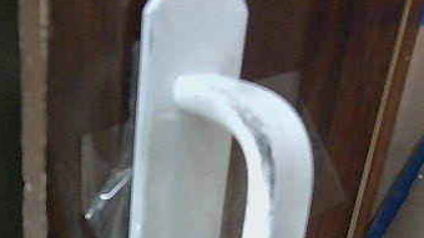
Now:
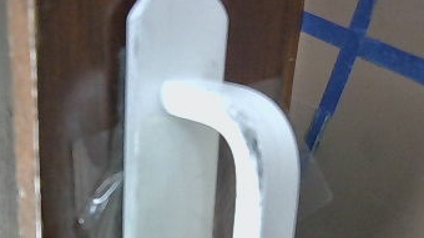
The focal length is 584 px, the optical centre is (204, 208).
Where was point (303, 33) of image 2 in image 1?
out of view
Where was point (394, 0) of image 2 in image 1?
out of view
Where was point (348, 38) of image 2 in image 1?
out of view
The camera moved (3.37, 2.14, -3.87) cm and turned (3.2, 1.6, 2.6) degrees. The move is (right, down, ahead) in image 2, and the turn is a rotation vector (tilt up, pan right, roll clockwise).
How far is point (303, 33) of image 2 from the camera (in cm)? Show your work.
In image 1: out of view, so can't triangulate
Depth: about 29.4 cm
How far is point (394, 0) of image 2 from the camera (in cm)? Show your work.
In image 1: out of view, so can't triangulate
Depth: about 25.8 cm
